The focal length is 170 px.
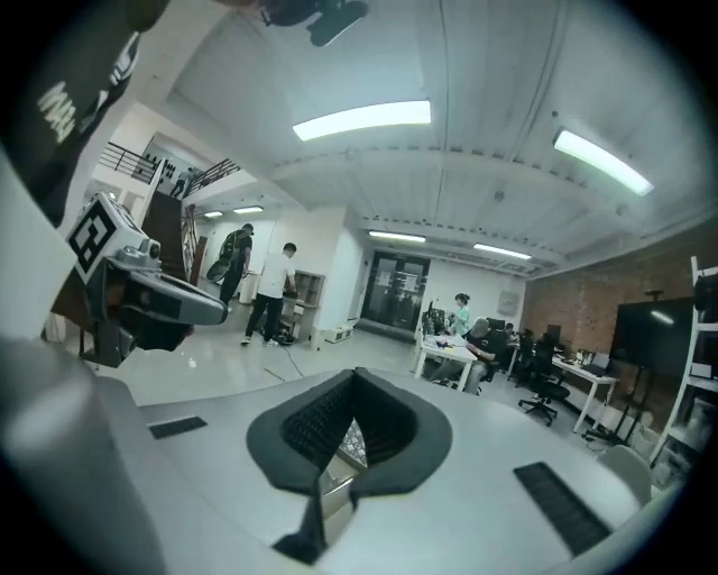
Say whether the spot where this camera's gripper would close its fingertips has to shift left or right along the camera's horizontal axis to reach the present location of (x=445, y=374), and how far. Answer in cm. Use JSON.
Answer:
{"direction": "right", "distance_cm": 112.4}

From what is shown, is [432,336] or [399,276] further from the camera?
[399,276]

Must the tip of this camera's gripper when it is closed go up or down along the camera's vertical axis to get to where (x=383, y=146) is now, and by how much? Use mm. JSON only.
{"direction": "up", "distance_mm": 1726}

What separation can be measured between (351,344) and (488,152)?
3.983 metres

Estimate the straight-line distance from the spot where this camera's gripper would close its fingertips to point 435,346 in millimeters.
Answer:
1904

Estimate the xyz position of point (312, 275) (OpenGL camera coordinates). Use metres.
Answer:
(-0.872, 0.169, -3.305)

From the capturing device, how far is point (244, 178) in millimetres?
2758

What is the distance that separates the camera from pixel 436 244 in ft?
13.030

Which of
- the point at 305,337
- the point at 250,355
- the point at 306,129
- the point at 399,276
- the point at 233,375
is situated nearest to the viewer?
the point at 306,129

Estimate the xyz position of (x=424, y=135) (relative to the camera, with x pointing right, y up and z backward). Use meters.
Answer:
(0.727, 1.584, -1.387)

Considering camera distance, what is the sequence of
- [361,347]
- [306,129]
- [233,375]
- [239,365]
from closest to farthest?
[306,129]
[233,375]
[239,365]
[361,347]

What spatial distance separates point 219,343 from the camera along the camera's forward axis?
198.3 cm

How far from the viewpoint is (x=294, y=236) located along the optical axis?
3682 millimetres

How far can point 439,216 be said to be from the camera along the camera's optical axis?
2.981 m

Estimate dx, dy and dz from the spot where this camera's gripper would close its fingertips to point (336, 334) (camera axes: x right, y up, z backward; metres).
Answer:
(-0.413, -0.981, -3.311)

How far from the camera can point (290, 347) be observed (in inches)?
105.15

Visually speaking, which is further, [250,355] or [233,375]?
[250,355]

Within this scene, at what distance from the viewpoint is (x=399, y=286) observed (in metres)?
4.840

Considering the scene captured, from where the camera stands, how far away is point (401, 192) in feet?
8.493

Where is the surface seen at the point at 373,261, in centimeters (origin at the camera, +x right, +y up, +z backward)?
(52.1, 72.0, -522.0)

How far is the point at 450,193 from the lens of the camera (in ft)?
7.339

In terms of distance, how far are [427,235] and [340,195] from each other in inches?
80.93

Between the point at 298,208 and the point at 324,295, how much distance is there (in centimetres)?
224.4

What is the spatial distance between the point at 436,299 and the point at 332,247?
3097 millimetres

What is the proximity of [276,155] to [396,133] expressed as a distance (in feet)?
6.085

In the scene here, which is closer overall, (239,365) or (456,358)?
(456,358)

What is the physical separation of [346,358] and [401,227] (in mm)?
3022
